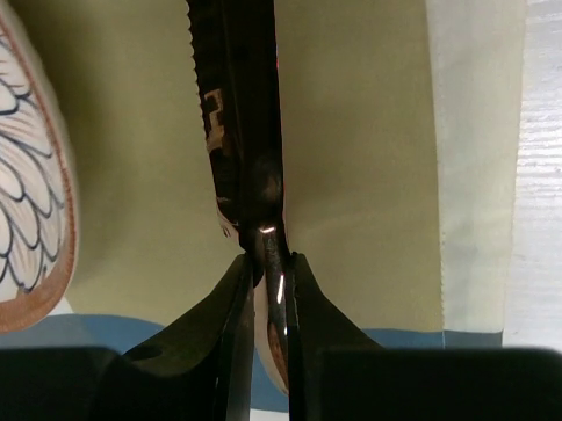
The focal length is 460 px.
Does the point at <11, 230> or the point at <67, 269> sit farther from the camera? the point at <11, 230>
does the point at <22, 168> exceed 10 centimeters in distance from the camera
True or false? true
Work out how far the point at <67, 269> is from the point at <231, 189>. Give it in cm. around 8 centimeters
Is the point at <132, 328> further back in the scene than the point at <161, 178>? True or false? true
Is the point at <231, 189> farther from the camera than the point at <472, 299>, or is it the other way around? the point at <472, 299>
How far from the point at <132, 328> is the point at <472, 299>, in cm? around 16 centimeters
